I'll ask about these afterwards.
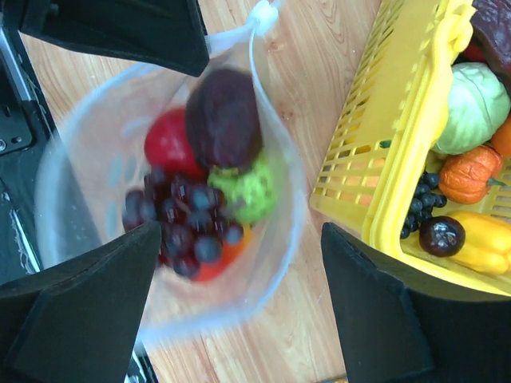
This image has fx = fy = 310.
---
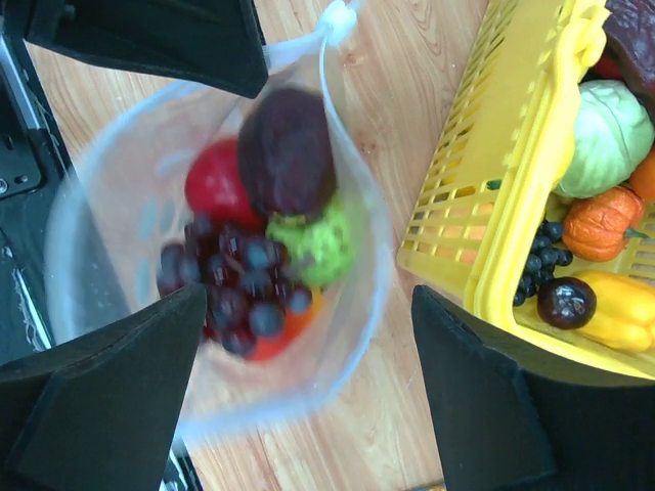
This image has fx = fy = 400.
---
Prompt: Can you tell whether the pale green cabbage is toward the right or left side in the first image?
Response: right

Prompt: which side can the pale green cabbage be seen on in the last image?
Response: right

